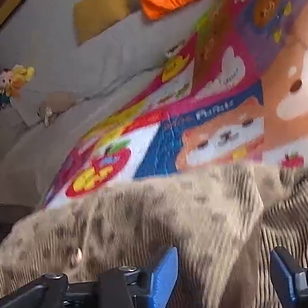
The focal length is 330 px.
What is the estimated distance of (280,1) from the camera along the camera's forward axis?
0.472 meters

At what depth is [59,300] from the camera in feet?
0.255

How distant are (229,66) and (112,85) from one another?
105.6 cm

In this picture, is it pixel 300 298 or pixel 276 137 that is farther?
pixel 276 137

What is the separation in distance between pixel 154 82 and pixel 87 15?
857 millimetres

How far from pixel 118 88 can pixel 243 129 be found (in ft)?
3.381

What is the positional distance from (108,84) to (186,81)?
84.2cm

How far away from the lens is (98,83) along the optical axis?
167.1 centimetres

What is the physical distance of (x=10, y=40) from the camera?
2.214 m

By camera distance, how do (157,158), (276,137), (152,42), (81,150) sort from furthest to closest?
(152,42) → (81,150) → (157,158) → (276,137)

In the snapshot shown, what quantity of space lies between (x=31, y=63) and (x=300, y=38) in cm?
218.0

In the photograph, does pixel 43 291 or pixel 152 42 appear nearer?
pixel 43 291

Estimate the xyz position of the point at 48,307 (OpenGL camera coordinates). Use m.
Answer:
(-0.028, -0.036, -0.074)

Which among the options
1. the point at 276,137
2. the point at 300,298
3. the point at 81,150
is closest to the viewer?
the point at 300,298

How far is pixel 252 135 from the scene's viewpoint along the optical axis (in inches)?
15.10

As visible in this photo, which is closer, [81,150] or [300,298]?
[300,298]

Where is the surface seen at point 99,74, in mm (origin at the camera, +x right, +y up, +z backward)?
(-279, 398, -1644)

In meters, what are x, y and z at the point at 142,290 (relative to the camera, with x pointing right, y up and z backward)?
(-0.005, -0.039, -0.093)

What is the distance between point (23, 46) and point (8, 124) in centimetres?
54.7

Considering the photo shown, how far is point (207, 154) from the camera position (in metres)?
0.403

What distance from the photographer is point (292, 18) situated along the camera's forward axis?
430 millimetres

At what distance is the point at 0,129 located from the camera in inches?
86.70

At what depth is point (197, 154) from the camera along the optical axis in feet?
1.371
